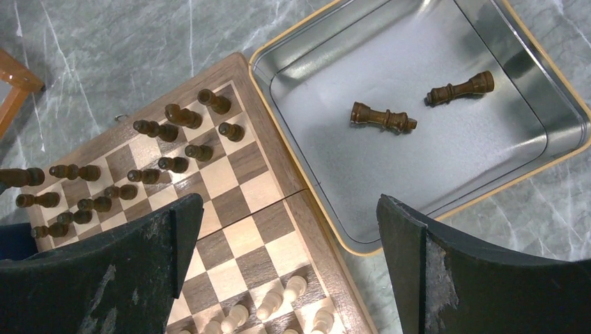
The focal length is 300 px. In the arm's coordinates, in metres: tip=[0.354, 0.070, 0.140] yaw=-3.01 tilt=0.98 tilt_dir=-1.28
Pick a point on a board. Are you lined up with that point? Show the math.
Board: pixel (263, 243)
Spot straight below the gripper: (317, 200)
Offset right in the picture ~ -0.053 m
Offset up in the picture ~ -0.037 m
Picture right, in the arm's axes = (cos(yaw), sin(yaw)) = (cos(-3.01), sin(-3.01)) = (-0.991, -0.131)
Picture up, in the arm's axes = (-sin(yaw), cos(yaw)) = (0.131, -0.991)
Move = offset right * picture right + offset up * picture up = -0.053 * (-0.991, -0.131) + (-0.037) * (0.131, -0.991) = (0.048, 0.044) m
New position = tip + move = (0.354, 0.070) + (0.048, 0.044) = (0.402, 0.114) m
Distance to move = sqrt(0.048**2 + 0.044**2) = 0.065 m
Lined up (within 0.02 m)? 0.065 >= 0.02, so no
